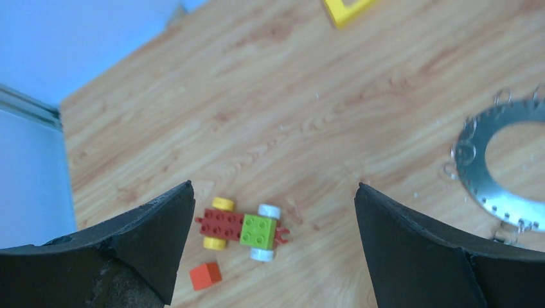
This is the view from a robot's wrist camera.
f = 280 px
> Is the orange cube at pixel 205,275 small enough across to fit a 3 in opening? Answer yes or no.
Yes.
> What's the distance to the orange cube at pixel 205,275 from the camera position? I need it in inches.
12.8 in.
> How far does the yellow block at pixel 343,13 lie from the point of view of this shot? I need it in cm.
38.9 cm.
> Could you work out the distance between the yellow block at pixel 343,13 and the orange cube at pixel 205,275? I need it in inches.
15.4 in.
